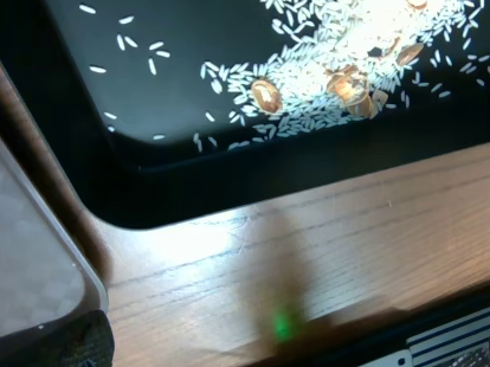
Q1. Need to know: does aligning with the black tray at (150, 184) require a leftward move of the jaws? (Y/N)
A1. Y

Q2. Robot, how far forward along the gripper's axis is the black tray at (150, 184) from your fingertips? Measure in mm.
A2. Something like 115 mm.

